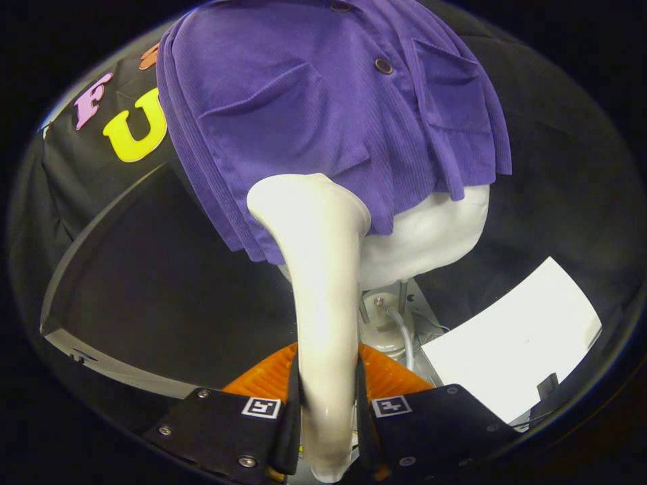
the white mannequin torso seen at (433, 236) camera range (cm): 25.6
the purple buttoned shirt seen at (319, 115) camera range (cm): 18.1
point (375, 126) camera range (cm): 17.1
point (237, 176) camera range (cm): 20.0
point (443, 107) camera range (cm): 16.9
